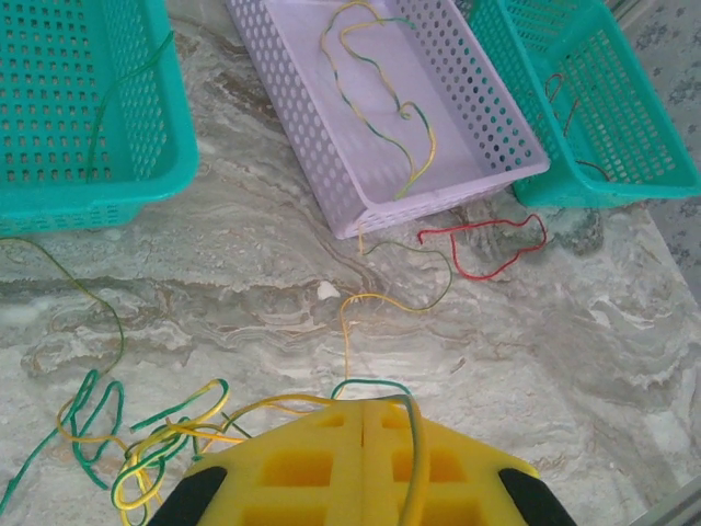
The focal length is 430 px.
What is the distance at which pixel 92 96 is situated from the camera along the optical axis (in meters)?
0.365

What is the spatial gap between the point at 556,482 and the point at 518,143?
1.170ft

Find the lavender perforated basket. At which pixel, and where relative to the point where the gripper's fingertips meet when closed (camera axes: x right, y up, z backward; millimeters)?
(308, 144), offset (-45, 145, -303)

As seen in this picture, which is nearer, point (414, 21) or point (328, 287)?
point (328, 287)

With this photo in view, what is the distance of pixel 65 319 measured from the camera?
0.975ft

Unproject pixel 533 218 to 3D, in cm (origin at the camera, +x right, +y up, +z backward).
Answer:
(22.9, 5.8, -55.2)

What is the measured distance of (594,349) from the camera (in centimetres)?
50.6

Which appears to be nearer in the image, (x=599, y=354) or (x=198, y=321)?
(x=198, y=321)

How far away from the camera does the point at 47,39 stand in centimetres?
36.8

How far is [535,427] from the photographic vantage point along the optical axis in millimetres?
426

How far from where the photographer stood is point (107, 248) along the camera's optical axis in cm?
32.6

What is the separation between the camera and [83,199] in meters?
0.230

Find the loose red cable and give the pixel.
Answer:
[493,235]

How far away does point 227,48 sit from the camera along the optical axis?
1.475 feet

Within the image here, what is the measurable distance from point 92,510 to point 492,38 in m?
0.621

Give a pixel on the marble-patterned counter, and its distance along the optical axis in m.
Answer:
[613, 363], 0.509 m

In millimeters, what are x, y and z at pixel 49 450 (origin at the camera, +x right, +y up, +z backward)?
(-192, -117, -267)

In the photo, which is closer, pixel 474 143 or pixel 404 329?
pixel 404 329

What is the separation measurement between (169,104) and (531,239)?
1.420ft

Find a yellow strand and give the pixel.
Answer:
[385,298]

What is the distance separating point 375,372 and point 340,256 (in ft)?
0.364
